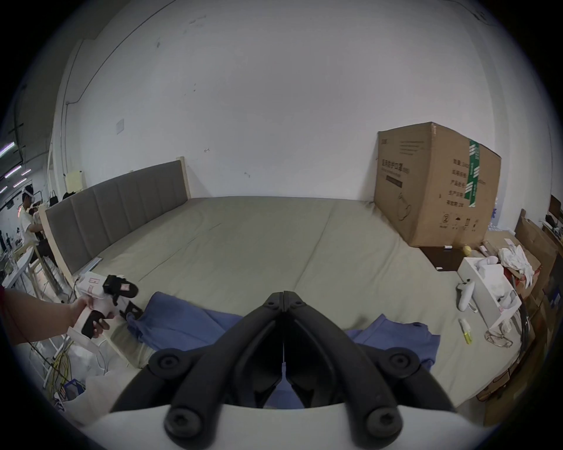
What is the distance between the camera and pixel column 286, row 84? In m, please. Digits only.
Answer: 0.851
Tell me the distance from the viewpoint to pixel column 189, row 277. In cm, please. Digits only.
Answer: 44.7
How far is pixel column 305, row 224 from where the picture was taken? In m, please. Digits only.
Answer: 0.756
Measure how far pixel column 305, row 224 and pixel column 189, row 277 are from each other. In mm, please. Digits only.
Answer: 528
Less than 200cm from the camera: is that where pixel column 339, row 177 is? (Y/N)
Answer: Y
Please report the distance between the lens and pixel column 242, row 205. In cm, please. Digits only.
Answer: 104.5
